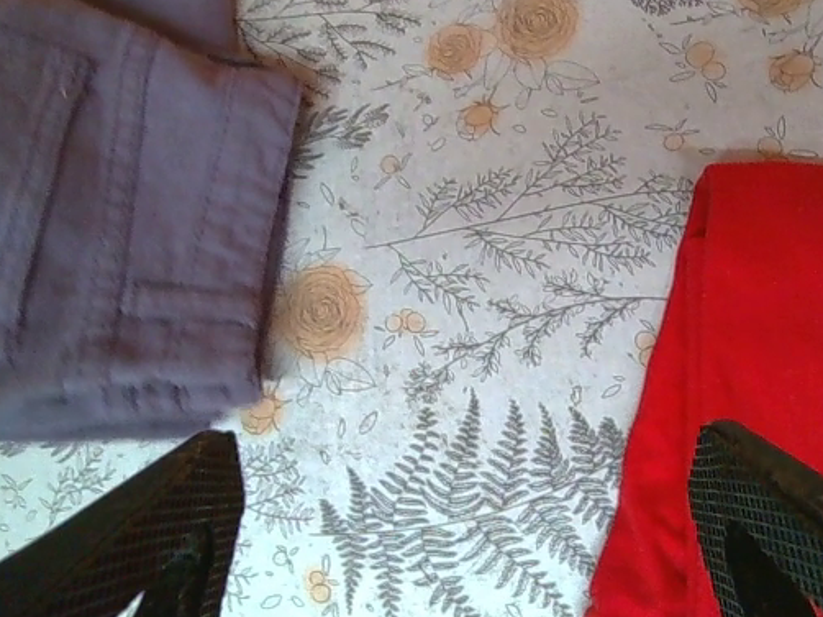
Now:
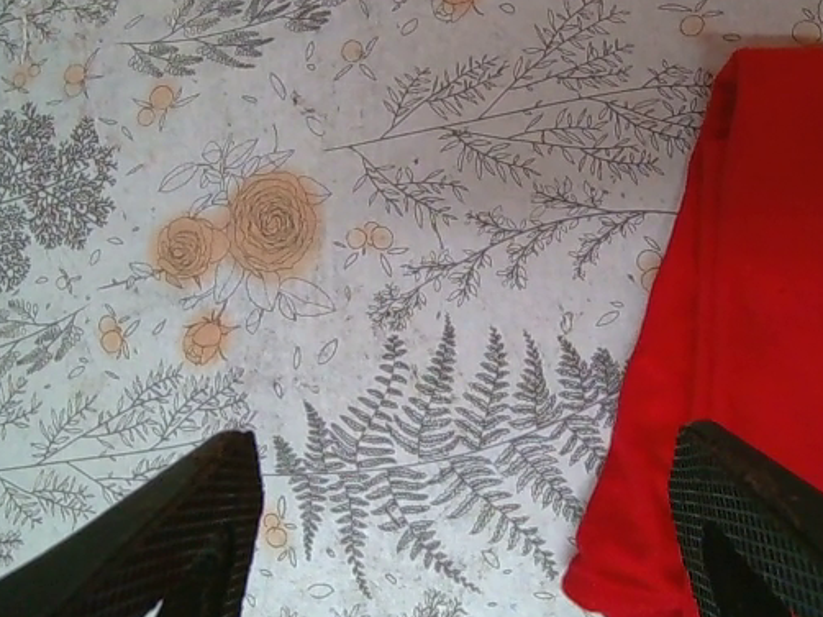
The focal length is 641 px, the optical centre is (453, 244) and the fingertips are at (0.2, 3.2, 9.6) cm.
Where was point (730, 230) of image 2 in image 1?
[710, 314]
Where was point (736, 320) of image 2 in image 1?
[720, 392]
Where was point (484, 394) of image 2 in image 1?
[505, 459]
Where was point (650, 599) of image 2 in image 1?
out of view
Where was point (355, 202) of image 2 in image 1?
[393, 292]
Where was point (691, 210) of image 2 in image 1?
[678, 297]
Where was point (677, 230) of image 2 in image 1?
[668, 314]
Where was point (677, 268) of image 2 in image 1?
[669, 346]
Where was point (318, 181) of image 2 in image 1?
[361, 274]
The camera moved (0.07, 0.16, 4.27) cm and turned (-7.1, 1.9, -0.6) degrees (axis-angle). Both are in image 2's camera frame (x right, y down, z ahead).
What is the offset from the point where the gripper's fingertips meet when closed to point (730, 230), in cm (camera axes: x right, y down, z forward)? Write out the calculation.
Match in image 1: (710, 314)
Lens distortion: small
With the camera's turn undone = (710, 314) rotated by (7.1, -1.9, 0.6) degrees = (684, 236)
Parallax in x = 684 - 730 = -46 px
Pixels from centre = 684 - 453 = 231 px
Depth = (focal length × move right - pixels from centre × move ahead) / parallax = (641 × 0.07 - 231 × 4.27) / (-46) = (44.87 - 986.37) / (-46) = -941.5 / (-46) = 20.5 cm
Right of the camera = (x - centre x) × depth / focal length = (730 - 453) × 20.5 / 641 = 8.9 cm
Down from the camera = (y - centre y) × depth / focal length = (230 - 244) × 20.5 / 641 = -0.4 cm
From the fingertips = (right, down, depth) - fingertips = (8.9, -0.4, 20.5) - (0.2, 3.2, 9.6) = (8.7, -3.6, 10.9) cm
Would the fingertips close on that exact spot? no
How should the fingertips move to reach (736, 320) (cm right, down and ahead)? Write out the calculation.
Match in image 1: (720, 392)
Lens distortion: small
With the camera's turn undone = (720, 392) rotated by (7.1, -1.9, 0.6) degrees = (689, 311)
Parallax in x = 689 - 736 = -47 px
Pixels from centre = 689 - 453 = 236 px
Depth = (focal length × move right - pixels from centre × move ahead) / parallax = (641 × 0.07 - 236 × 4.27) / (-47) = (44.87 - 1007.72) / (-47) = -962.85 / (-47) = 20.5 cm
Right of the camera = (x - centre x) × depth / focal length = (736 - 453) × 20.5 / 641 = 9.1 cm
Down from the camera = (y - centre y) × depth / focal length = (320 - 244) × 20.5 / 641 = 2.4 cm
From the fingertips = (right, down, depth) - fingertips = (9.1, 2.4, 20.5) - (0.2, 3.2, 9.6) = (8.9, -0.8, 10.9) cm
Would the fingertips close on that exact spot? no
